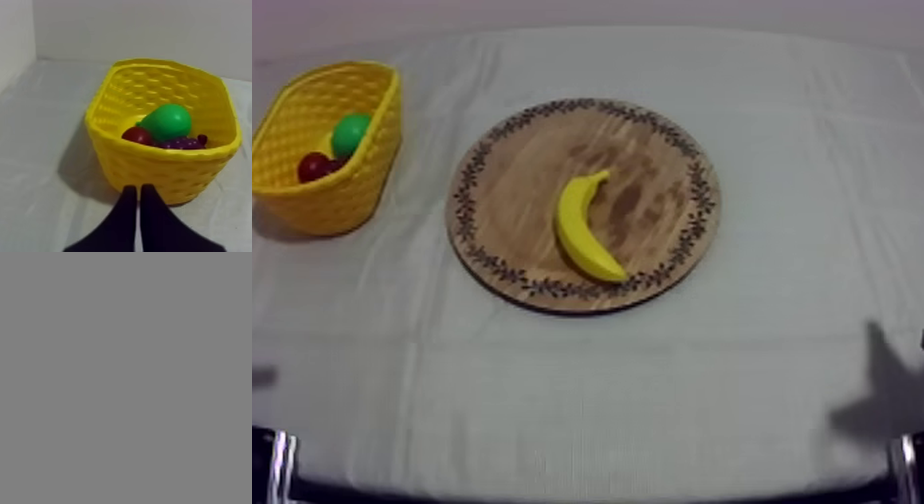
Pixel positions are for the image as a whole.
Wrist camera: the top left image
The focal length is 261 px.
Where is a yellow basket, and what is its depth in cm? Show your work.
Location: (175, 175)
Edge pixels: (87, 109), (236, 151)
Apparent size = sqrt((236 - 87)**2 + (151 - 109)**2) = 155 px
Real size ~ 18.2 cm
Depth = focal length * real size / apparent size = 261 * 18.2 / 155 = 30.6 cm
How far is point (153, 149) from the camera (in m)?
0.26
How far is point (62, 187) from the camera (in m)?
0.35
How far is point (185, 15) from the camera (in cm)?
58.5
